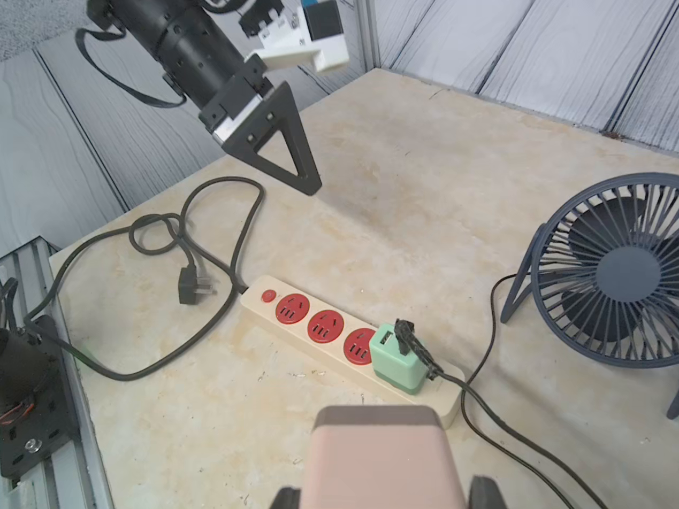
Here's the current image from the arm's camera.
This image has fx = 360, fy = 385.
**If I drew a straight line from the button @ (x=268, y=296) to the pink adapter @ (x=383, y=448), how long would it be? (Unit: m) A rough figure will do.**
~0.30 m.

**Checking: how far is the surface at (x=120, y=465) from the surface at (x=227, y=337)? (Unit: m) A rough figure will do.**
~0.14 m.

**is the camera less than 0.2 m away from the pink adapter @ (x=383, y=448)**
Yes.

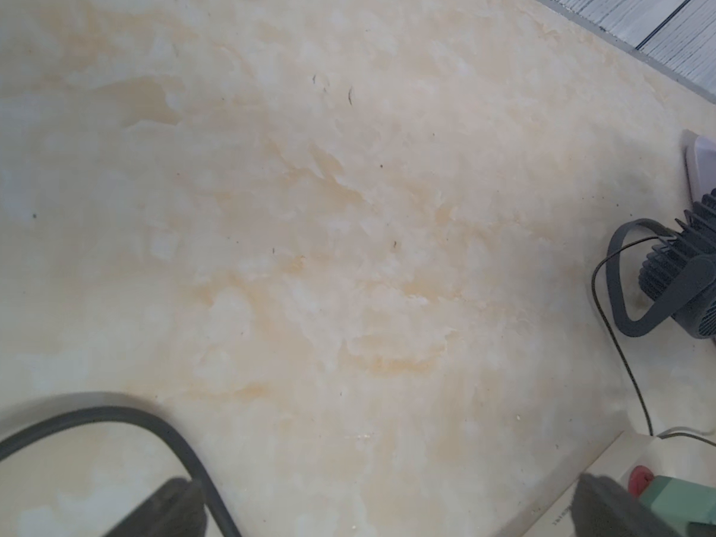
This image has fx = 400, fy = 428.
**If I drew a straight line from the surface at (x=251, y=221) to the surface at (x=295, y=181), how long would it be? (Unit: m) A rough figure will do.**
~0.04 m.

**Checking: how far is the surface at (x=639, y=75) from the surface at (x=365, y=91)? (Unit: m) A rough figure will do.**
~0.41 m.

**is the camera less than 0.4 m away from the surface at (x=639, y=75)**
No.

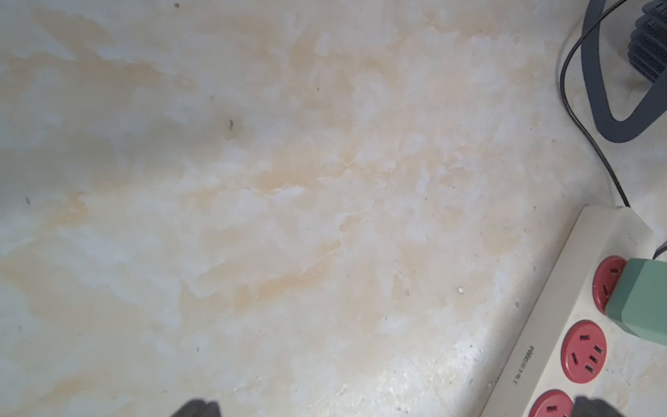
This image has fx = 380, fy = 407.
**If I drew a straight line from the surface at (x=112, y=127) to the surface at (x=552, y=197), how long would it be? (Unit: m) A rough figure will do.**
~0.25 m.

**Checking: how far is the surface at (x=89, y=377) from the surface at (x=571, y=106)? (Unit: m) A rough figure will do.**
~0.31 m.

**is the camera less than 0.56 m away from the surface at (x=481, y=397)**
Yes.

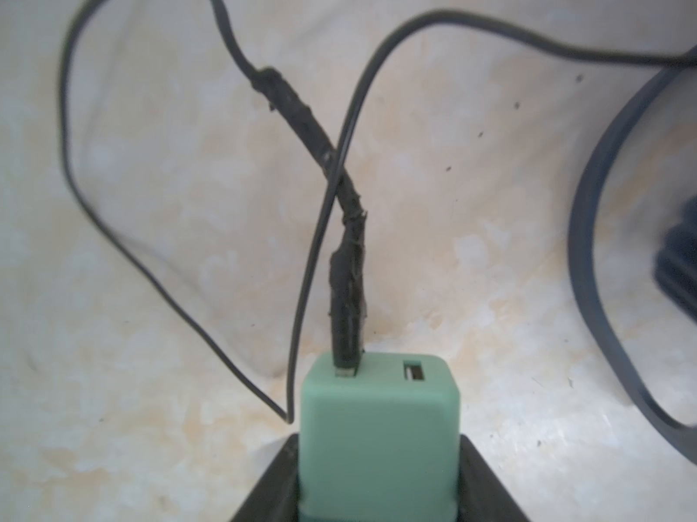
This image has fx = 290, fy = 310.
**If I drew a straight line from the surface at (x=245, y=138) to the mint-green plug adapter @ (x=378, y=429), how long would it be? (Unit: m) A rough figure will do.**
~0.12 m.

**Checking: how far is the surface at (x=71, y=115) from the surface at (x=95, y=281)? (Unit: m) A rough figure will do.**
~0.07 m.

**is the camera less than 0.2 m away from the mint-green plug adapter @ (x=378, y=429)**
Yes.

